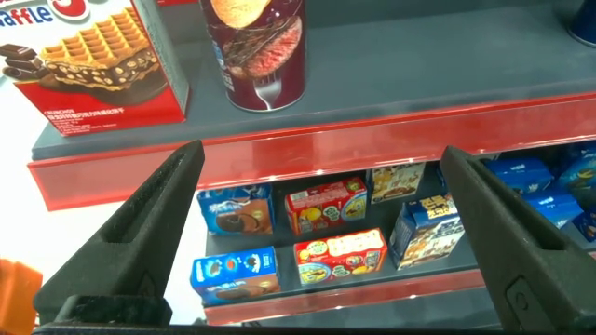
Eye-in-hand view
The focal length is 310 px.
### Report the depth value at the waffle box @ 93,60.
I'd say 6.6 inches.

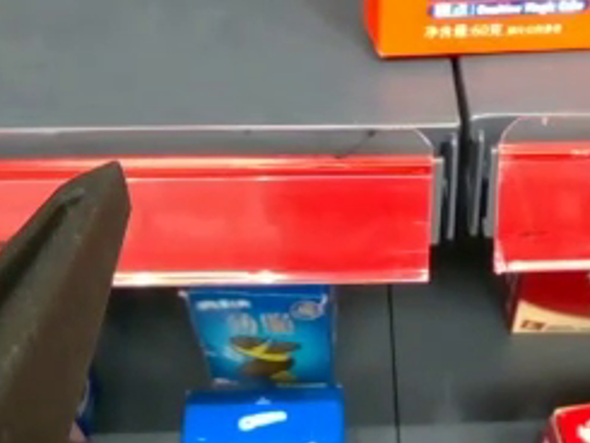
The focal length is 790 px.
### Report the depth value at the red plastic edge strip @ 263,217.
I'd say 9.3 inches.

